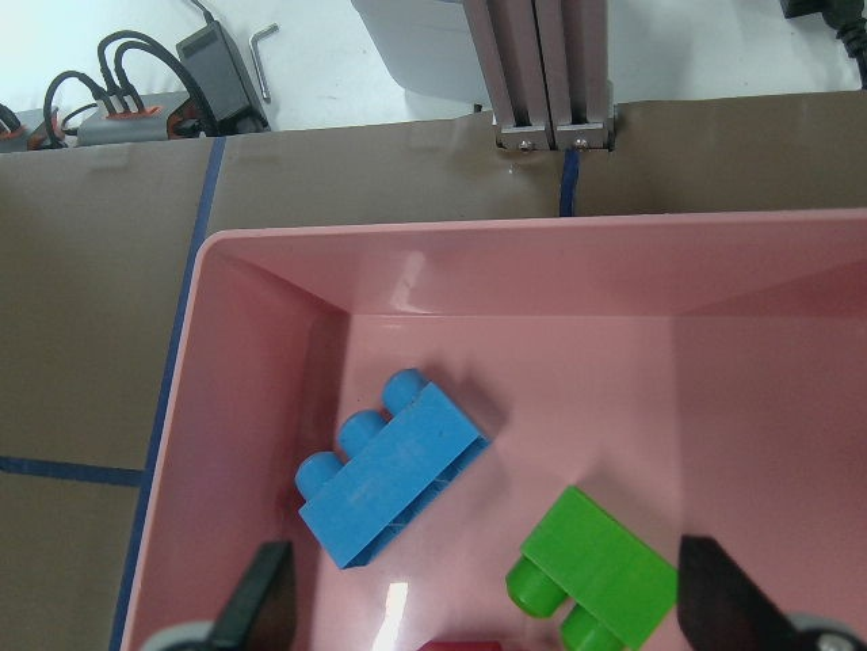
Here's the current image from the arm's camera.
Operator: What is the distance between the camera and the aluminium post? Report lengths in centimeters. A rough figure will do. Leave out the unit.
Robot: 31
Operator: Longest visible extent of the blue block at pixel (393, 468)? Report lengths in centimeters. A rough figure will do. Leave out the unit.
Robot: 10
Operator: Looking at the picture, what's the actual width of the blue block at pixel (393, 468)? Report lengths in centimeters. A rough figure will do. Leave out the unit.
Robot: 6
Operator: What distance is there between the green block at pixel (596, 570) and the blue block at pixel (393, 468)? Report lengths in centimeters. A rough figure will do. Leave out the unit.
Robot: 10
